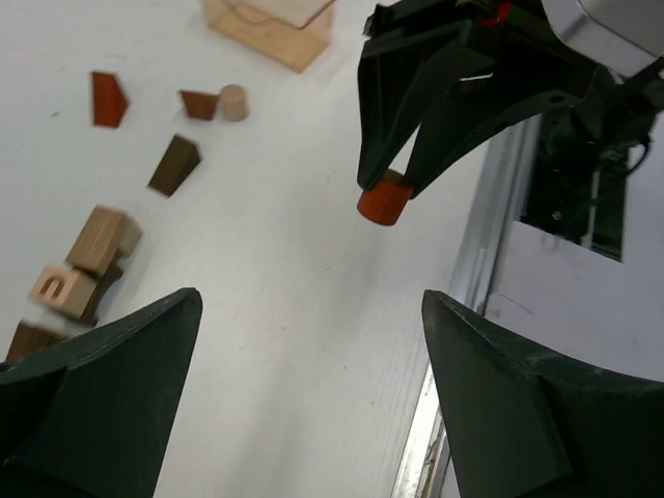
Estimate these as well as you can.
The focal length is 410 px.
the on-screen vertical direction for getting the tan cylinder at (x=233, y=95) to the tan block at (x=63, y=289) is down
To reach the tan block at (x=63, y=289), the tan cylinder at (x=233, y=95) would have to move horizontally in the image, toward the left.
